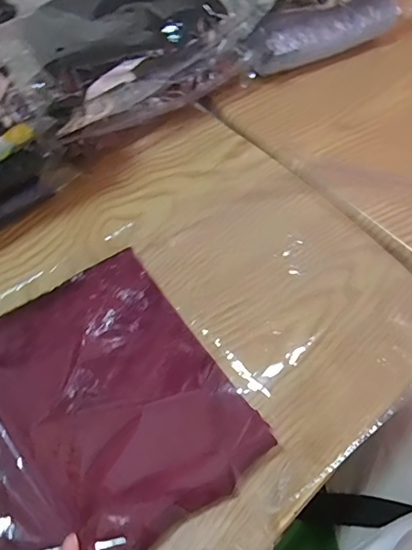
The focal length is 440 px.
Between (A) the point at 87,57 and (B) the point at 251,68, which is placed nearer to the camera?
(A) the point at 87,57

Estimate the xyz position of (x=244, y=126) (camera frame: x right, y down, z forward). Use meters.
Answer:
(0.047, -0.181, 0.534)

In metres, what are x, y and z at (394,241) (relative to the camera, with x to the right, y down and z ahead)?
(0.185, -0.033, 0.430)

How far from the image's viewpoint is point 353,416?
0.339 m

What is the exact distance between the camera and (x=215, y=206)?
0.459m

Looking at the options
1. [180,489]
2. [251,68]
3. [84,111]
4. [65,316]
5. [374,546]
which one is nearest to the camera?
[180,489]

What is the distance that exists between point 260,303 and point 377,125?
297 mm

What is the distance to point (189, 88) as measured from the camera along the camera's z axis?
52.7 cm

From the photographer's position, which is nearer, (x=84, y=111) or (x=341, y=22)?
(x=84, y=111)

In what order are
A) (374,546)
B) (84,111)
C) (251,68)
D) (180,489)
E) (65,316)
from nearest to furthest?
(180,489) < (65,316) < (374,546) < (84,111) < (251,68)

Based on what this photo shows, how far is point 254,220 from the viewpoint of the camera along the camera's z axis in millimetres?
452

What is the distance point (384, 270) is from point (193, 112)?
11.83 inches

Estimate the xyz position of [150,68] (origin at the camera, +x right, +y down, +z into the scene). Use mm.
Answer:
(-62, -230, 488)

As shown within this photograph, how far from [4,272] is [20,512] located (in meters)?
0.209

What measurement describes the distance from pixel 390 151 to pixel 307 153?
0.354 feet

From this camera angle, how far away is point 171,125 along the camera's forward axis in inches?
20.88

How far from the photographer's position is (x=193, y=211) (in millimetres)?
454

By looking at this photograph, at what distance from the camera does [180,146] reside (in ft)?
1.683

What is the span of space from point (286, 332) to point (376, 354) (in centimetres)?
7.5

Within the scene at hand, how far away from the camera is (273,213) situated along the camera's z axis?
1.493 ft

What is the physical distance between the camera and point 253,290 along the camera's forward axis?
0.409 metres

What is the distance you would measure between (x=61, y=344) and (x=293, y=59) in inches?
17.42
